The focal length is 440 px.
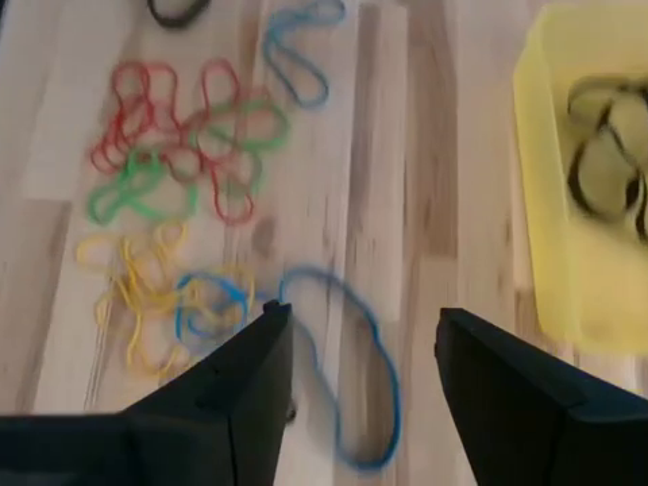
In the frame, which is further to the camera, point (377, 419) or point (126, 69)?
point (126, 69)

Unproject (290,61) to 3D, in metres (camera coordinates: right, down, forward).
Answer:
(-0.028, -0.154, 0.373)

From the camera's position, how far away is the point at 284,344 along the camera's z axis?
0.089m

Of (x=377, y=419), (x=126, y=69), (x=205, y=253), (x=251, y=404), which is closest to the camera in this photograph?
(x=251, y=404)

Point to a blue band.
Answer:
(390, 385)

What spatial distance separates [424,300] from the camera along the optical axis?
0.331 metres

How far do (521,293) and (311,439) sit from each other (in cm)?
19.1

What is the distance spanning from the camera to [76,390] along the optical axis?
0.317 meters

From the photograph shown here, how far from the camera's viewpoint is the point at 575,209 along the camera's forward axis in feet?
1.132

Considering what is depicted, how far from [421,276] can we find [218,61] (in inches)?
9.72

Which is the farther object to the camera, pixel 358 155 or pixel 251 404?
pixel 358 155

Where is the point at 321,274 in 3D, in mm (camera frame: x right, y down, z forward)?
(-1, 24, 336)

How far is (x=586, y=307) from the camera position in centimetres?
32.9

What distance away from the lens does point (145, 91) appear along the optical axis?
14.42 inches

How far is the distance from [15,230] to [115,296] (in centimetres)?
9.8

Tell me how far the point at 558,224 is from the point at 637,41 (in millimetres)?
215

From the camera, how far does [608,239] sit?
34.0 centimetres

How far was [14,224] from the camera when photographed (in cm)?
34.2
